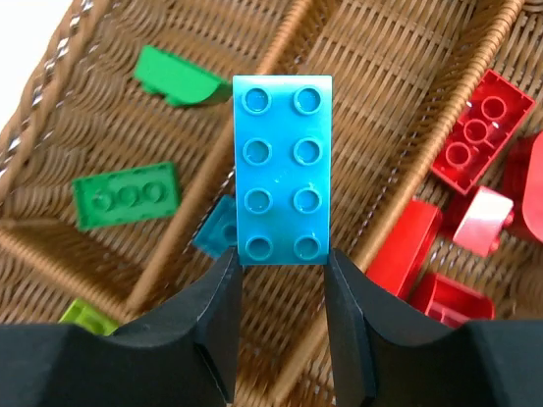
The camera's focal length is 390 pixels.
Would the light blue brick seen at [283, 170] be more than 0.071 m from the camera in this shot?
yes
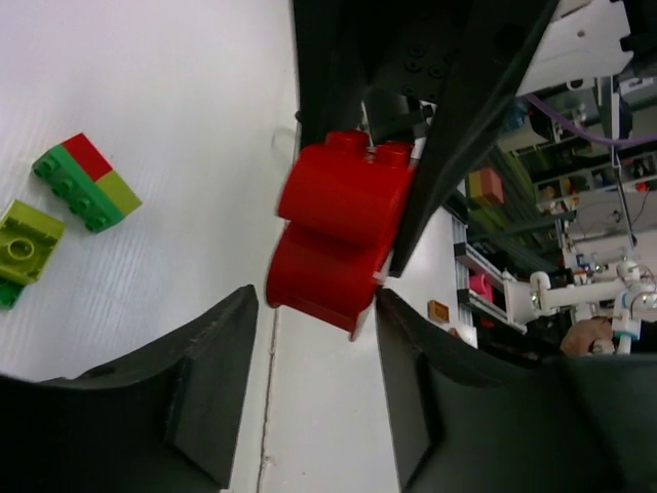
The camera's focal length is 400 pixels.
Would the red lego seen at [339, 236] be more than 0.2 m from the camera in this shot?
no
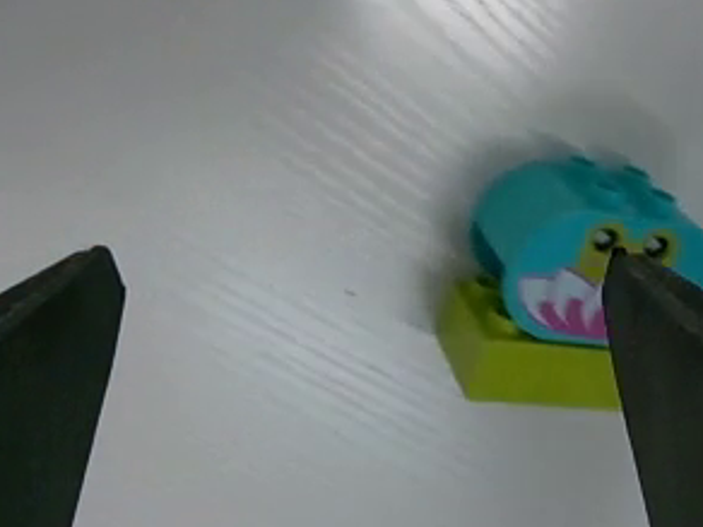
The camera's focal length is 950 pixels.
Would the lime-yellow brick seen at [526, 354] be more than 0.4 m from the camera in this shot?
no
